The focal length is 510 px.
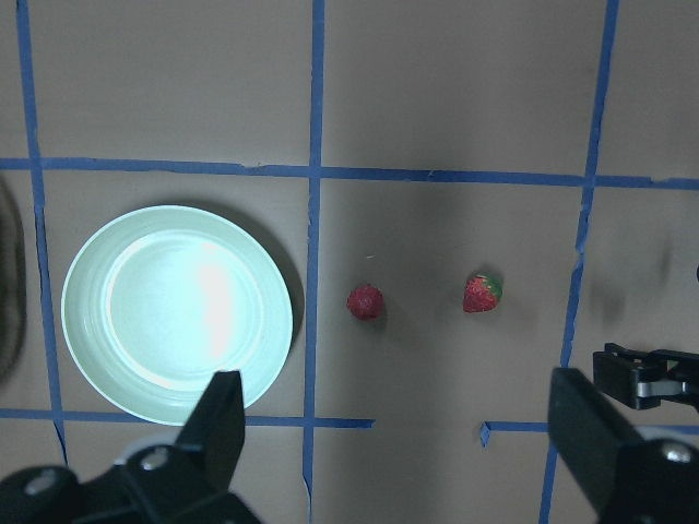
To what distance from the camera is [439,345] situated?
1.547 ft

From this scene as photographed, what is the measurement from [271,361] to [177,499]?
0.373 m

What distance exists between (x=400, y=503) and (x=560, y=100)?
1.326 feet

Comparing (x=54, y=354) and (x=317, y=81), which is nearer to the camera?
(x=317, y=81)

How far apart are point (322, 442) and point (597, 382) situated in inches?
10.01

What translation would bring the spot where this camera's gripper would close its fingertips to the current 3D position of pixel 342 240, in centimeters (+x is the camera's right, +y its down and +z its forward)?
(-2.5, -5.6, 29.1)

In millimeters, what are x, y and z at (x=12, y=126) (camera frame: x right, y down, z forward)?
(-289, -112, 426)

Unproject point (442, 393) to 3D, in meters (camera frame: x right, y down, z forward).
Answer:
(0.080, 0.126, 0.482)

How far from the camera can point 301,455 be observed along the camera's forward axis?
49.3 cm

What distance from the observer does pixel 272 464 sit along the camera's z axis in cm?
49.5

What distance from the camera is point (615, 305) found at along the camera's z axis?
465 mm

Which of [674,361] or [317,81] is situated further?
[317,81]

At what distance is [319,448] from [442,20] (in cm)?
39.8

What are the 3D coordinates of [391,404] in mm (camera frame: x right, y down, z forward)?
(32, 137, 483)

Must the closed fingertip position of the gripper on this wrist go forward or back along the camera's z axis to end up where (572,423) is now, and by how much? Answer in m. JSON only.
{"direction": "back", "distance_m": 0.029}

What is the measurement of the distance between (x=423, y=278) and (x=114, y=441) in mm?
332

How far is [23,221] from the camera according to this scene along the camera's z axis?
442mm

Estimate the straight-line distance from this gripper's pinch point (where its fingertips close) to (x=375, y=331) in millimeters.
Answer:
310

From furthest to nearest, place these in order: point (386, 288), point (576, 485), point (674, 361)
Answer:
point (576, 485) > point (386, 288) > point (674, 361)

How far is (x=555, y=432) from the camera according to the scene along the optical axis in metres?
0.142

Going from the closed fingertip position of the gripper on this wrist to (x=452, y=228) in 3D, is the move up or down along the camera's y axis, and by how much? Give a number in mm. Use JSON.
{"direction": "up", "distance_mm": 66}

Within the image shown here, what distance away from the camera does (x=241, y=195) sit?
440 mm

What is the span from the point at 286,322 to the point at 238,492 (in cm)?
19.1

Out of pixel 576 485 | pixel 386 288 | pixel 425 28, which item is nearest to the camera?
pixel 425 28

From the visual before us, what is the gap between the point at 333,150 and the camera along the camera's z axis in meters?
0.433

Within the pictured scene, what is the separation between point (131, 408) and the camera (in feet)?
1.501
